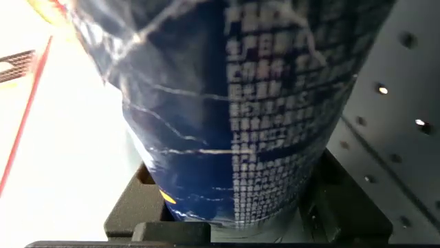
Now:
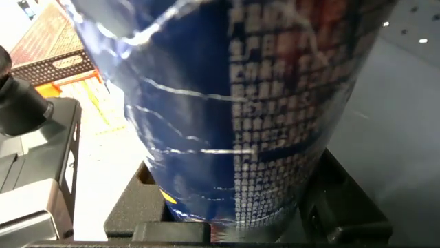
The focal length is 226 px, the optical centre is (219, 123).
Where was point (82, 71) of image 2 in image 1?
[10, 77]
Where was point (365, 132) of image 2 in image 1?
hidden
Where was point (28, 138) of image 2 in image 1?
out of view
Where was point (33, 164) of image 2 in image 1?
out of view
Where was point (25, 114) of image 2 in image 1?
out of view
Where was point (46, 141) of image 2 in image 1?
out of view
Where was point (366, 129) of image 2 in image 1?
hidden
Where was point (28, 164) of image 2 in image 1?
out of view
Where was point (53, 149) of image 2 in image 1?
out of view
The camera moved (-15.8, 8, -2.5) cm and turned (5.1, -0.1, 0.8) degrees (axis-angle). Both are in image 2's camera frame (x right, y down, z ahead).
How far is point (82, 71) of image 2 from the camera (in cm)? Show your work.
Match in image 1: (10, 77)
Lens distortion: small
Without the rotation = (10, 77) rotated by (-5.1, 0.1, -0.8) degrees = (13, 101)
Disparity in x = 13 - 82 = -69 px
Pixels from centre = 13 - 219 = -206 px
Depth = (focal length · move right - pixels from centre · move ahead) / disparity = (226 · (-15.8) - (-206) · (-2.5)) / (-69) = (-3570.8 - 515) / (-69) = -4085.8 / (-69) = 59.2 cm
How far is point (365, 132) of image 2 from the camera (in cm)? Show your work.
Match in image 1: hidden, so can't triangulate
Depth ≈ 21.4 cm
